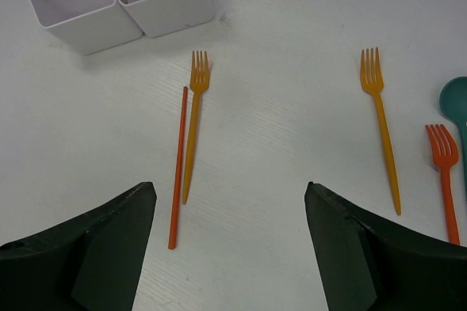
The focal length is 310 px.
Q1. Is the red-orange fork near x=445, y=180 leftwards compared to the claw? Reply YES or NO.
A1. NO

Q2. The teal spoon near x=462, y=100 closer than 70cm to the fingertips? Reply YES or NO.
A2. YES

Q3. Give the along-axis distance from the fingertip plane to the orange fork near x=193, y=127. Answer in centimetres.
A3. about 16.7cm

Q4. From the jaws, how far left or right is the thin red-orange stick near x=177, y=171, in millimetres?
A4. left by 57mm

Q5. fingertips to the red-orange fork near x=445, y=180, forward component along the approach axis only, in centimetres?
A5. about 9.5cm

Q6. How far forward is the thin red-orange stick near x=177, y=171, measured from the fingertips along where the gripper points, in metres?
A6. about 0.128m

